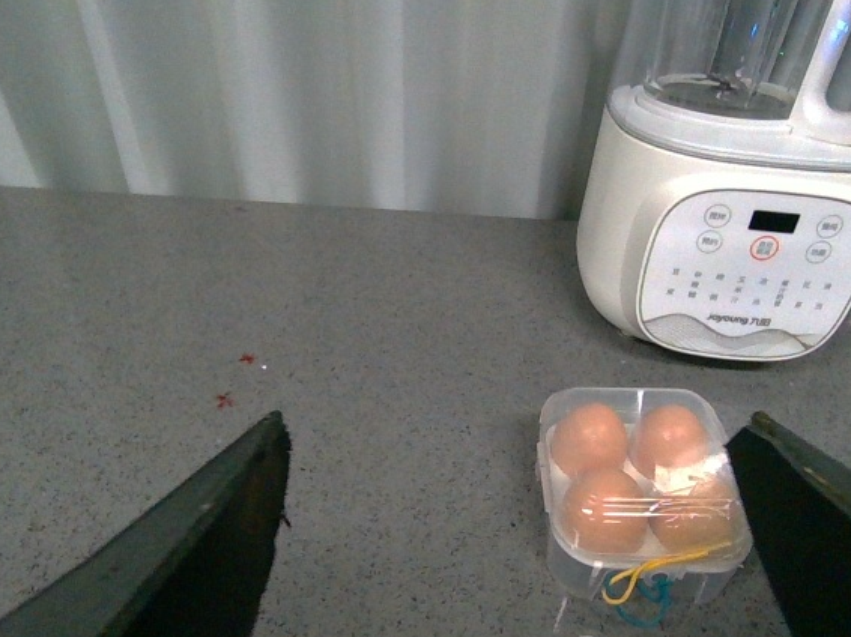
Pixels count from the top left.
lateral move to align with the egg at pixel (588, 440): 6.3cm to the right.
wrist-cam vertical offset from the gripper's centerline to the egg at pixel (588, 440): 15.6cm down.
fingers to the egg at pixel (588, 440) forward along the approach axis: 16.8cm.
